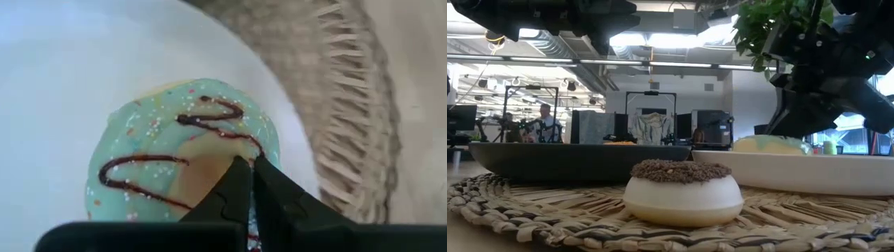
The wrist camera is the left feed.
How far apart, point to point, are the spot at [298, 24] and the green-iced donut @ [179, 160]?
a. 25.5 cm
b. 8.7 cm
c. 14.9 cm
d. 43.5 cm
c.
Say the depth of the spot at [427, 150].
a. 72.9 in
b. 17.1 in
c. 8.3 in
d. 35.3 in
c.
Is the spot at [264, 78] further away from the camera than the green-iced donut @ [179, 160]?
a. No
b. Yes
b.
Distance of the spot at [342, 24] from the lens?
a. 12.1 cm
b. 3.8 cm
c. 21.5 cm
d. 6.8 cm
c.
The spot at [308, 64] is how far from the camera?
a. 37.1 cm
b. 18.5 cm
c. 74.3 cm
b.
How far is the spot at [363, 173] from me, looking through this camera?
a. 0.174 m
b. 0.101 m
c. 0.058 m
a.
